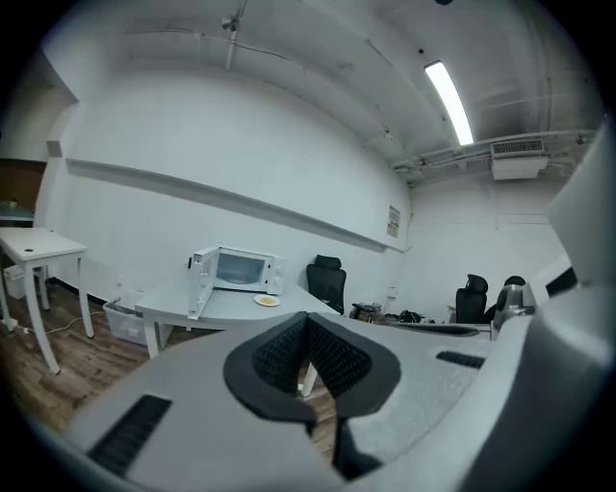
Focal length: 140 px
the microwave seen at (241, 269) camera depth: 1.05 m
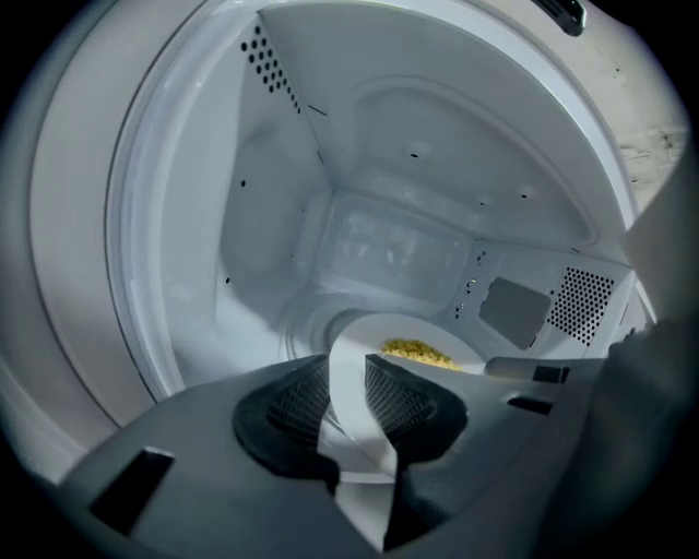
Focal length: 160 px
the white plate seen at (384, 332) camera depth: 0.14 m
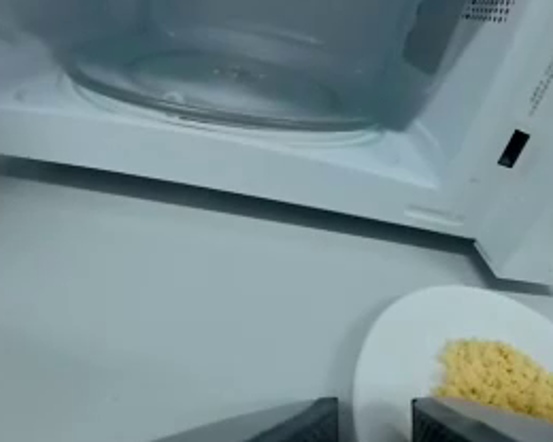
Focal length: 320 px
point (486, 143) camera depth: 0.14 m
